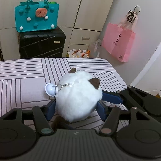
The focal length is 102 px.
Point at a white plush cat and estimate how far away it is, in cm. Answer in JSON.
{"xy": [78, 100], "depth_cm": 13.0}
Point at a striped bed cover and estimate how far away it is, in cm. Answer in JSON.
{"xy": [13, 89], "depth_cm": 17.3}
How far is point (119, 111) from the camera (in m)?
0.094
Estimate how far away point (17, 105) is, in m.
0.155
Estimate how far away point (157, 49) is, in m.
0.508
